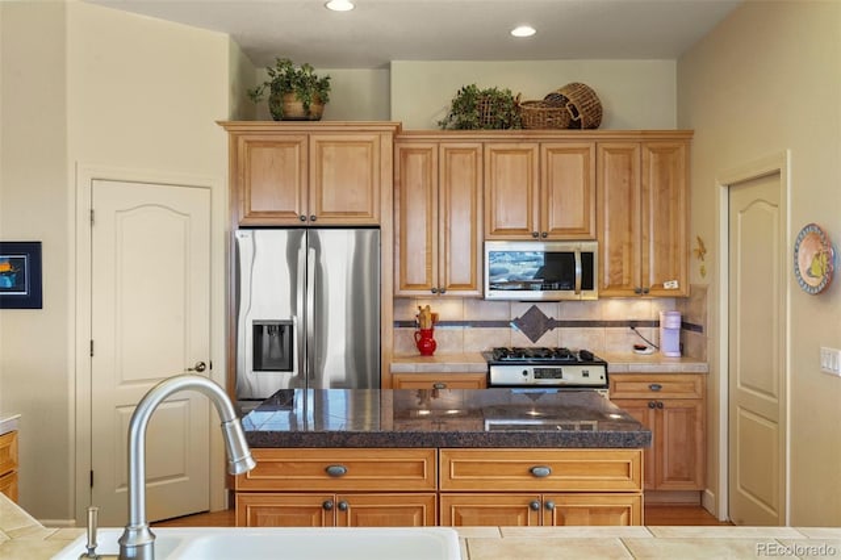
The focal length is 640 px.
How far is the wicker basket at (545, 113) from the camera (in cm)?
435.9
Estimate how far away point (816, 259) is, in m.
2.844
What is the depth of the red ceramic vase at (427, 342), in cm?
445.7
